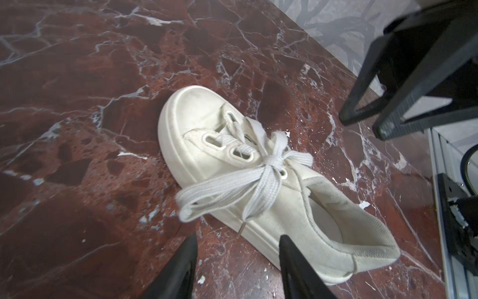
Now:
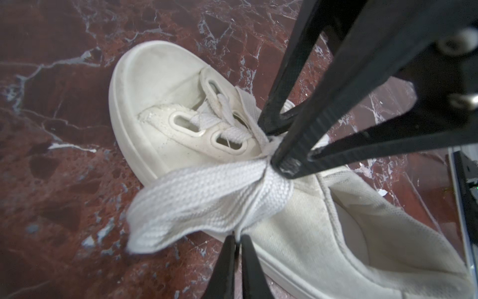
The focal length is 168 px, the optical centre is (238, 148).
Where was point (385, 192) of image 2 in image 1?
[367, 204]
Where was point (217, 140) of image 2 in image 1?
[233, 153]
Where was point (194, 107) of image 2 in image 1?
[217, 129]
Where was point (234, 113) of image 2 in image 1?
[245, 135]
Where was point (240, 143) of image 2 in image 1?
[248, 155]
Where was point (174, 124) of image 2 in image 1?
[205, 141]
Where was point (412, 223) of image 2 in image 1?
[363, 214]
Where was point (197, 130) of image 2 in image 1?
[220, 146]
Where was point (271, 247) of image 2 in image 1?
[268, 225]
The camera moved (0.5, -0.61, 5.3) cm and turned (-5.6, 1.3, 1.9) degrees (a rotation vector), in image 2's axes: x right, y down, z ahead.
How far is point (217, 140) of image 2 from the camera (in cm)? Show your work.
Match in image 1: (233, 153)
Lens distortion: small
Without the rotation = (233, 153) rotated by (5.6, -1.3, -1.9) degrees = (229, 137)
Shift in x = 229 - 217 = 12 px
Pixels from centre = 229 - 238 = -9 px
Depth = (focal length * move right - pixels from centre * move ahead) / shift = (168 * 0.5 - (-9) * 5.3) / 12 = (84 - (-47.7)) / 12 = 131.7 / 12 = 11.0 cm
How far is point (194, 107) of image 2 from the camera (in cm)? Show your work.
Match in image 1: (217, 129)
Lens distortion: small
Without the rotation = (217, 129) rotated by (5.6, -1.3, -1.9) degrees = (212, 113)
Shift in x = 212 - 194 = 18 px
Pixels from centre = 212 - 238 = -26 px
Depth = (focal length * move right - pixels from centre * move ahead) / shift = (168 * 0.5 - (-26) * 5.3) / 18 = (84 - (-137.8)) / 18 = 221.8 / 18 = 12.3 cm
